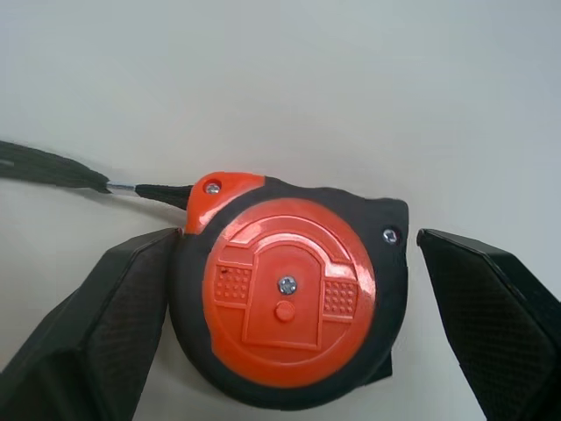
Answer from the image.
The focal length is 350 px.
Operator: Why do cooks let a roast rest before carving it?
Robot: Resting helps the meat hold on to its juices when it's cut.
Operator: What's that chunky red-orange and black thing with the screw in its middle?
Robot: It looks like a tape measure.
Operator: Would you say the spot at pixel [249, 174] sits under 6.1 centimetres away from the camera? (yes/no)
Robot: no
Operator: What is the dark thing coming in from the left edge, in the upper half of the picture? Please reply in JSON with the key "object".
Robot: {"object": "dark cord strap"}
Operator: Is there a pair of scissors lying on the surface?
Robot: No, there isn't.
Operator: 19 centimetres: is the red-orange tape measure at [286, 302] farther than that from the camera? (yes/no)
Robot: no
